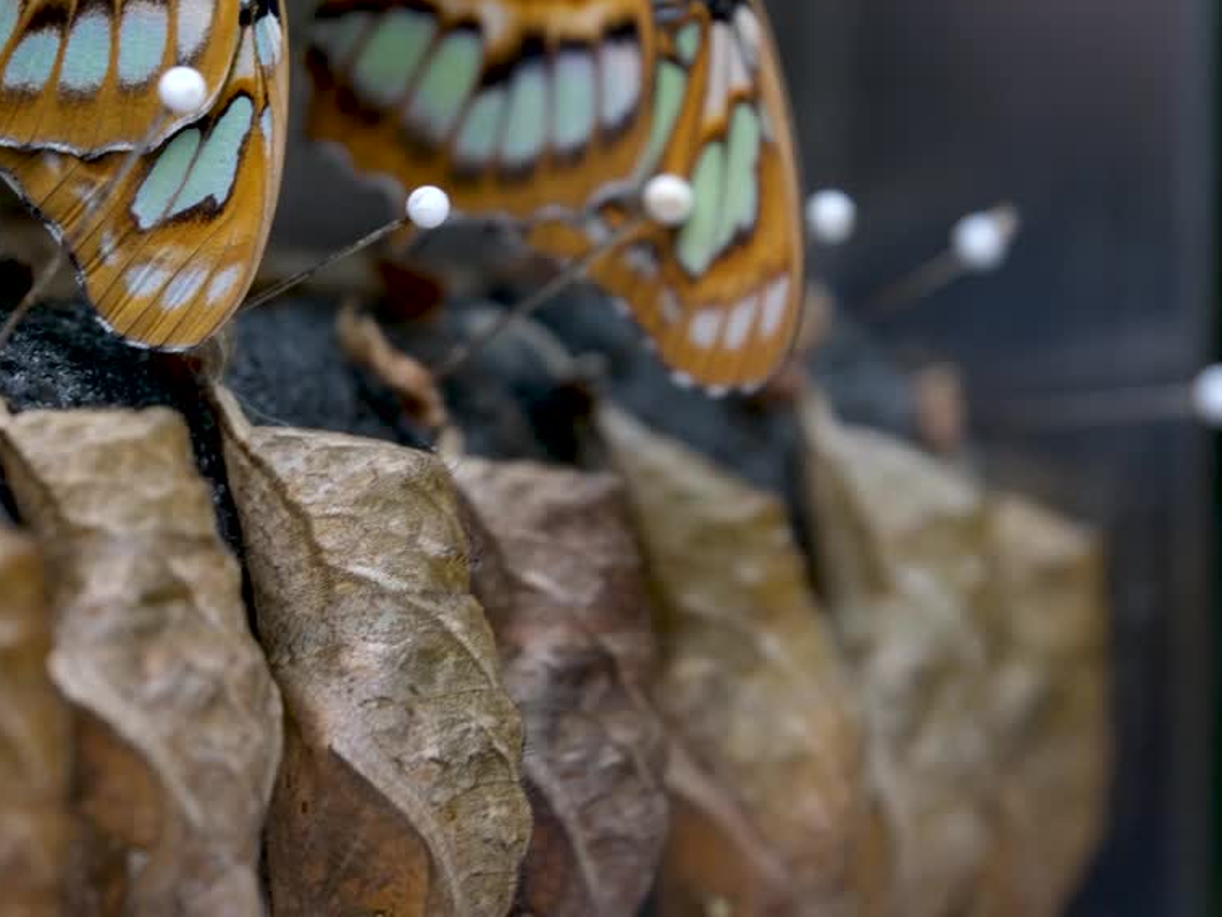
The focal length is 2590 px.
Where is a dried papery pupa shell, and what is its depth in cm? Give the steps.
Location: (1046, 704)
Edge pixels: (1042, 916), (1046, 510)
Span in pixels = sqrt((1046 - 1042)^2 + (916 - 510)^2) = 406 px
Actual span ≈ 2.6 cm
Depth = focal length * actual span / span in pixels = 2590 * 2.6 / 406 = 16.6 cm
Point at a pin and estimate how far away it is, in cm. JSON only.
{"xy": [1148, 404], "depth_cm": 18.8}
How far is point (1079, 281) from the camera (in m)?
0.195
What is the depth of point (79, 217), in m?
0.119
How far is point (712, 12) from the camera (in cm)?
14.2
